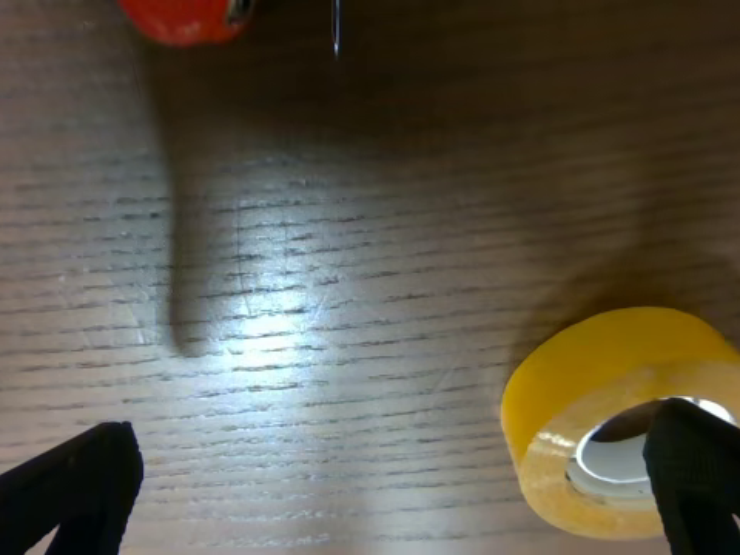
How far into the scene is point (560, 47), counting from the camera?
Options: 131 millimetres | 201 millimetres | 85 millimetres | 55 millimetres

85 millimetres

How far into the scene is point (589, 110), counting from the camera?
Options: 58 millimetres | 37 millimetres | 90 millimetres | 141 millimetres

90 millimetres

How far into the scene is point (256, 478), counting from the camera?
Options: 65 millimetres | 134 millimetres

134 millimetres

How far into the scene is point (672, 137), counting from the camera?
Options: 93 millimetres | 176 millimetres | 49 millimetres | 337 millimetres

93 millimetres

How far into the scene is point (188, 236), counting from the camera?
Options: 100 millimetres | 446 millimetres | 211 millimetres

100 millimetres

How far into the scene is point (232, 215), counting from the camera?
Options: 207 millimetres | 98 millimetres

98 millimetres

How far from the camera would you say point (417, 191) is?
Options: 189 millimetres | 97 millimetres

97 millimetres

